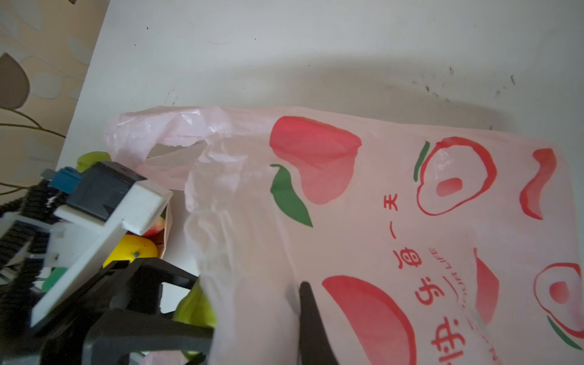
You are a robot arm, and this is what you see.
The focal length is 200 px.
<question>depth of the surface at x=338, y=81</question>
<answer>I'd estimate 33.5 cm.</answer>
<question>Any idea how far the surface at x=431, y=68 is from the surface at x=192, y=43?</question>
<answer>Close to 45.8 cm.</answer>
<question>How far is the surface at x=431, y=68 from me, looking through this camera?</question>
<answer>Somewhere near 30.0 cm.</answer>
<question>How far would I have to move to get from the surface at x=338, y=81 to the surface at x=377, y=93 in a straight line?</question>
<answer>Just about 6.5 cm.</answer>
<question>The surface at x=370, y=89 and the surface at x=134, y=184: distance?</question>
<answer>The distance is about 32.0 cm.</answer>
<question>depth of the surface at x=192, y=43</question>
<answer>I'd say 43.6 cm.</answer>
